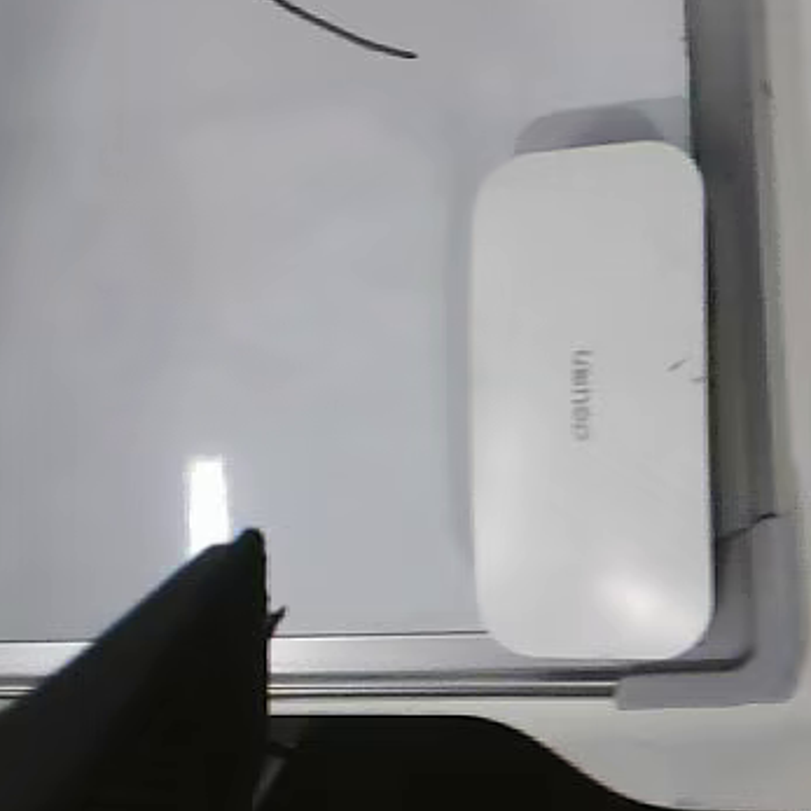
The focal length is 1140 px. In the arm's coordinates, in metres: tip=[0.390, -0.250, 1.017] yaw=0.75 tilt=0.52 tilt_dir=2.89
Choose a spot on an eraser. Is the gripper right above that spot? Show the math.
Eraser: at (587, 405)
Going straight down, the gripper lands at: (747, 467)
Gap right in the picture: about -0.037 m
Gap up in the picture: about 0.017 m
Picture right, in the arm's axes = (cos(yaw), sin(yaw)) = (cos(0.75), sin(0.75)) = (0.732, 0.682)
Picture up, in the arm's axes = (-sin(yaw), cos(yaw)) = (-0.682, 0.732)
Move = gap right * picture right + gap up * picture up = -0.037 * (0.732, 0.682) + 0.017 * (-0.682, 0.732) = (-0.039, -0.013) m
Target = tip + move = (0.390, -0.250) + (-0.039, -0.013) = (0.351, -0.263) m
Distance to move = sqrt((-0.039)^2 + (-0.013)^2) = 0.041 m
Lined up (within 0.02 m)? 0.041 >= 0.02, so no
